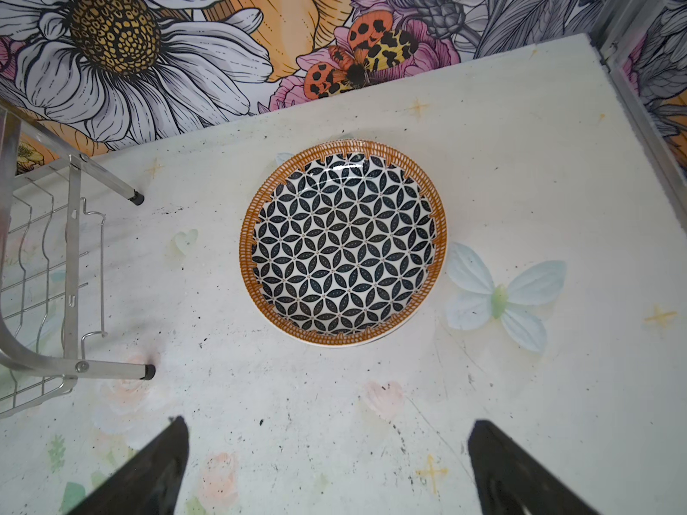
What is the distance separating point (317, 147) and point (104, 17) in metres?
0.26

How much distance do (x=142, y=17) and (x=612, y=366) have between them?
0.55 meters

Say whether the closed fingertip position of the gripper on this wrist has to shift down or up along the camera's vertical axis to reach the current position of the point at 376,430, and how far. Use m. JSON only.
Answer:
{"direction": "down", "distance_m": 0.093}

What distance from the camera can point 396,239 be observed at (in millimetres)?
300

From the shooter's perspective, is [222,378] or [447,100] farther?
[447,100]

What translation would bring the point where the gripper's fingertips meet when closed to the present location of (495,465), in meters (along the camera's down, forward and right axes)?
(-0.002, -0.013, 0.047)

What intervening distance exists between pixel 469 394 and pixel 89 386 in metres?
0.41

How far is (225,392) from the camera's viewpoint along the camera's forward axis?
11.42 inches

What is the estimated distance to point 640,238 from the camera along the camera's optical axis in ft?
0.93

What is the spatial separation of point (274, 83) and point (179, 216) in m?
0.21

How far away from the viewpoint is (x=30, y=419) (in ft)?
1.03

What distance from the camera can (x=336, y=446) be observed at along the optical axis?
25.9 cm

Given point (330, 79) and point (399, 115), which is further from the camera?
point (330, 79)

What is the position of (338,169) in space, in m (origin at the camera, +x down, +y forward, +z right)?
(-0.090, 0.328, -0.007)

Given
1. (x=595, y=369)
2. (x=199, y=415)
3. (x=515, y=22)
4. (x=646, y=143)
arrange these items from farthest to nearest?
(x=515, y=22), (x=646, y=143), (x=199, y=415), (x=595, y=369)

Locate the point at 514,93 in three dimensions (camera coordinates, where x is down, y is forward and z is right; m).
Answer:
(-0.179, 0.360, 0.199)

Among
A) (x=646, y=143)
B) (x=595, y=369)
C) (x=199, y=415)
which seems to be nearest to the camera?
(x=595, y=369)

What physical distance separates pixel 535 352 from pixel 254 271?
0.888 ft

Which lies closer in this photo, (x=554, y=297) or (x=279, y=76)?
(x=554, y=297)

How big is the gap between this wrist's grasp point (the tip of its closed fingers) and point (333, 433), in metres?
0.20

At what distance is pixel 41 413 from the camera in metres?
0.31

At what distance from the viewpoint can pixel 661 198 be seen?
29.3 cm

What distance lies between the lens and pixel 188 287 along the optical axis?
0.34m

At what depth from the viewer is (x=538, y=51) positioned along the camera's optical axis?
14.76 inches

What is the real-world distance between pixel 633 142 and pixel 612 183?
1.99 inches

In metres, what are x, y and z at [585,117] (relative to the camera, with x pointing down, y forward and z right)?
(-0.141, 0.335, 0.261)

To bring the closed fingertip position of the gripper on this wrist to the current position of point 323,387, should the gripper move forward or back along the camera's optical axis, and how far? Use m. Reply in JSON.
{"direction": "forward", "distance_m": 0.187}
